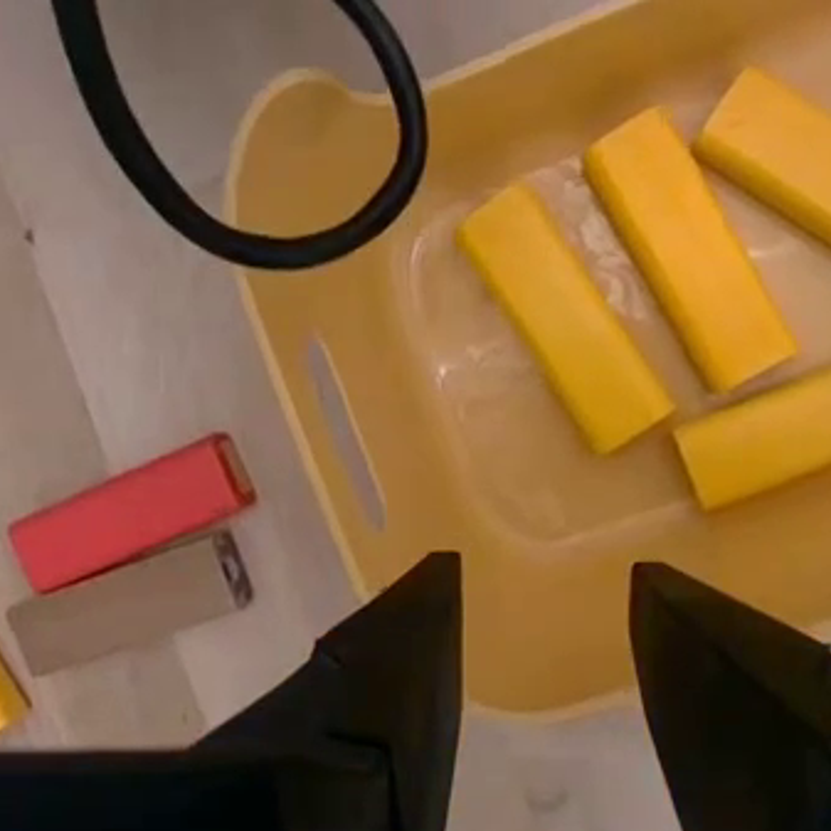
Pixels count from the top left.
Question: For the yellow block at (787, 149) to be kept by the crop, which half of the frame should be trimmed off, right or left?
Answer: Left.

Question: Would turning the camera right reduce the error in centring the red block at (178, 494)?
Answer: No.

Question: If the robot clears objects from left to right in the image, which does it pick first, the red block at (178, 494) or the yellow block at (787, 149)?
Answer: The red block.

